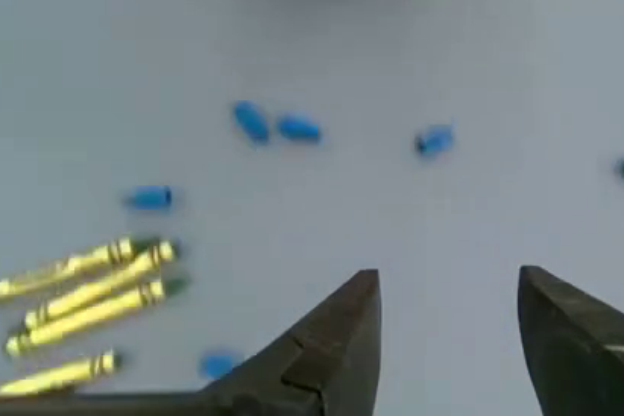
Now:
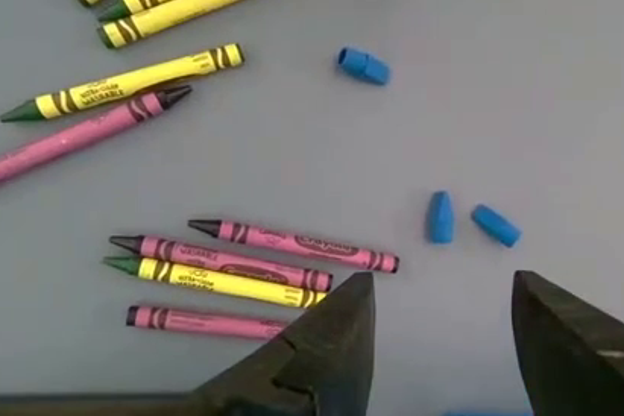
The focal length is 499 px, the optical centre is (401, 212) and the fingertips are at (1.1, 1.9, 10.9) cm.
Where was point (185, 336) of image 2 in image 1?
out of view
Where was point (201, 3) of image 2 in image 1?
[86, 319]
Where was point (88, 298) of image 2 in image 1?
out of view
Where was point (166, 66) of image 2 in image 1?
[52, 373]
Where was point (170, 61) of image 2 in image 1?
[53, 370]
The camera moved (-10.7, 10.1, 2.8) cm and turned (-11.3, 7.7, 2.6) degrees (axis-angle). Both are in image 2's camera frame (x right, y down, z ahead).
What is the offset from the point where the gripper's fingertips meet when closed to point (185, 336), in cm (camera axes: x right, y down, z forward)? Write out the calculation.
Match in image 1: out of view, so can't triangulate
Estimated depth ≈ 21.1 cm
Right of the camera = (x - centre x) · depth / focal length = (185 - 401) · 21.1 / 499 = -9.1 cm
Down from the camera = (y - centre y) · depth / focal length = (336 - 212) · 21.1 / 499 = 5.2 cm
From the fingertips = (right, down, depth) - fingertips = (-9.1, 5.2, 21.1) - (1.1, 1.9, 10.9) = (-10.2, 3.3, 10.2) cm
Would the fingertips close on that exact spot? no
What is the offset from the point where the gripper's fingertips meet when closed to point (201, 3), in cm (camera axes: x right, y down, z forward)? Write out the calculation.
Match in image 1: (86, 319)
Lens distortion: small
Without the rotation = (86, 319) rotated by (11.3, -7.7, -2.6) degrees = (-3, 241)
Disparity in y = 241 - 3 = 238 px
Pixels from centre = 241 - 212 = 29 px
Depth = (focal length · move down - pixels from centre · move ahead) / disparity = (499 · 10.1 - 29 · 2.8) / 238 = (5039.9 - 81.2) / 238 = 4958.7 / 238 = 20.8 cm
Right of the camera = (x - centre x) · depth / focal length = (201 - 401) · 20.8 / 499 = -8.3 cm
Down from the camera = (y - centre y) · depth / focal length = (3 - 212) · 20.8 / 499 = -8.7 cm
From the fingertips = (right, down, depth) - fingertips = (-8.3, -8.7, 20.8) - (1.1, 1.9, 10.9) = (-9.4, -10.6, 9.9) cm
Would the fingertips close on that exact spot? no
